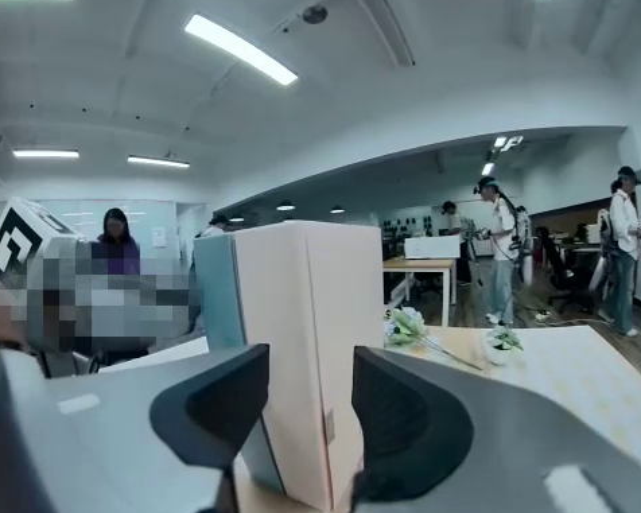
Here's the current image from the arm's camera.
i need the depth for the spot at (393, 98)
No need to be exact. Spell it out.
Seven feet.
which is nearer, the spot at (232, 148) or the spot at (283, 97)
The spot at (283, 97).
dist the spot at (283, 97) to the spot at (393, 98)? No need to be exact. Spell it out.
Six feet.
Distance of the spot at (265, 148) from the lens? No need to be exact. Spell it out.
Twelve feet.
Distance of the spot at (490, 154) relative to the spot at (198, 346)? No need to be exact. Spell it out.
Nineteen feet.
